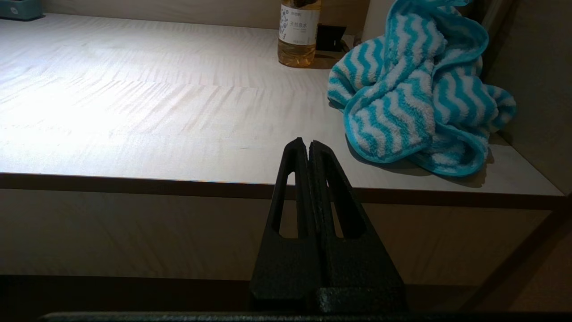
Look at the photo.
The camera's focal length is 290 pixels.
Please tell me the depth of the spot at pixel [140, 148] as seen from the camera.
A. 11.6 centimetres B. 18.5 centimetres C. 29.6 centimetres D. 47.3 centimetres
C. 29.6 centimetres
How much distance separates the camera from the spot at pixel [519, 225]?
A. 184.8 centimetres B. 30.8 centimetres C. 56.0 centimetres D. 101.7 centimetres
B. 30.8 centimetres
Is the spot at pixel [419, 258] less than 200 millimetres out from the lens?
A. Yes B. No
B. No
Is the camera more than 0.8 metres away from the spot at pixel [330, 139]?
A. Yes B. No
B. No
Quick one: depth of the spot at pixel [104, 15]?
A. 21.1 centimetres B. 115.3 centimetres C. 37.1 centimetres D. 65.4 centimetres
D. 65.4 centimetres
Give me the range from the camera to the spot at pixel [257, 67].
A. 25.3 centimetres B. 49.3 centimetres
B. 49.3 centimetres
